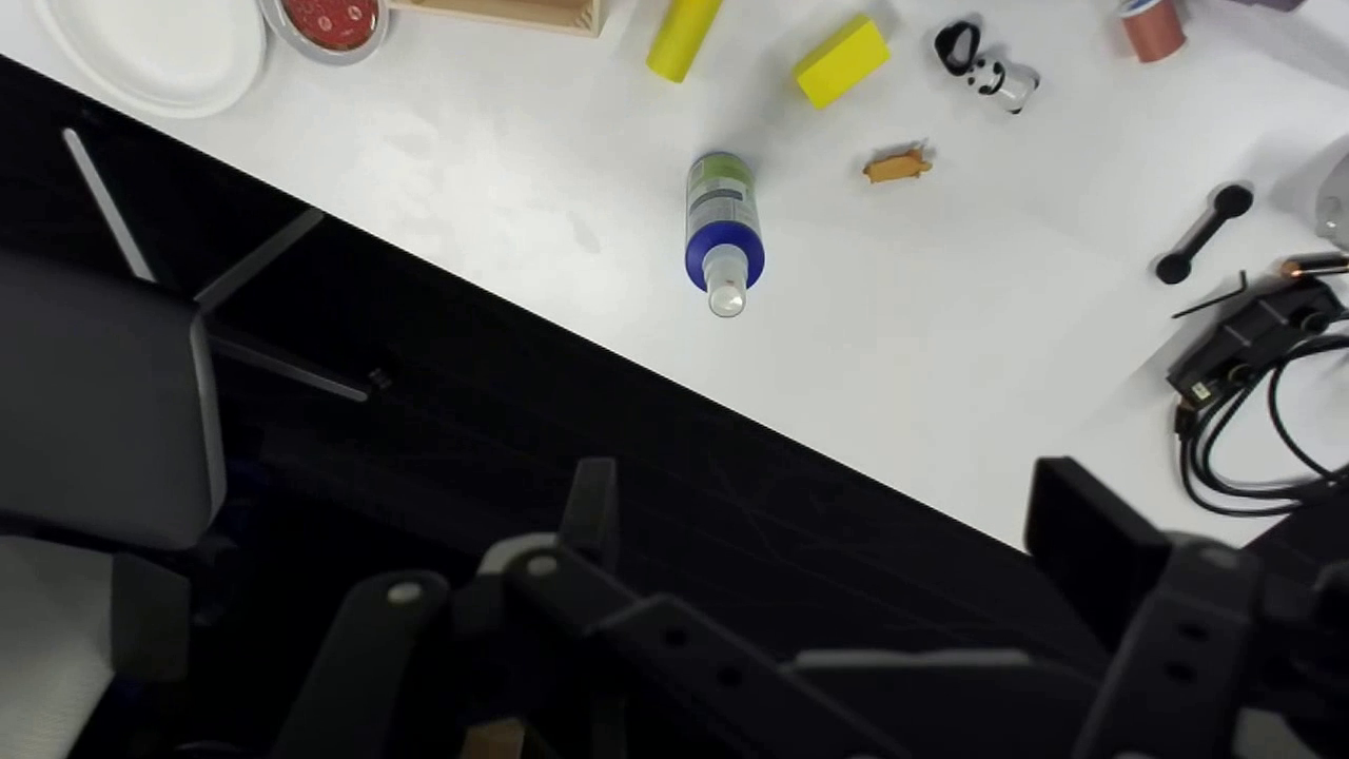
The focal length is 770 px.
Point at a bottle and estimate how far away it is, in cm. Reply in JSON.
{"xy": [723, 246], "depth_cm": 46.3}
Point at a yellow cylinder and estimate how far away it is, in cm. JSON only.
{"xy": [667, 56], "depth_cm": 51.4}
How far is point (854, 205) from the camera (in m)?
0.605
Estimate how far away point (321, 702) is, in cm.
8.8
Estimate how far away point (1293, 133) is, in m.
0.569
